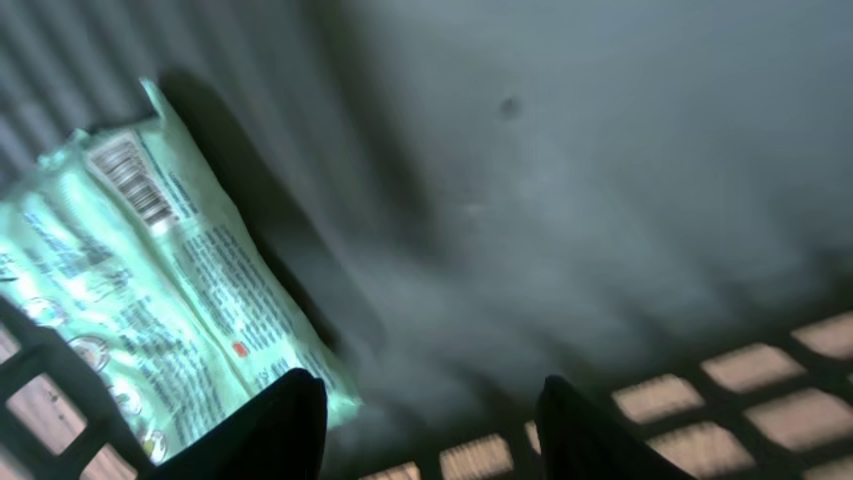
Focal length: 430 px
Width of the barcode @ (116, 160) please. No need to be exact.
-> 1 cm
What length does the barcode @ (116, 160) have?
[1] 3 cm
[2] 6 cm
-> 1
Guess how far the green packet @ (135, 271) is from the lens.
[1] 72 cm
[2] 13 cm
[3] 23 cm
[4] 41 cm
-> 2
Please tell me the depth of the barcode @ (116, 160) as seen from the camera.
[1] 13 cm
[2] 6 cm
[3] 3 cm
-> 1
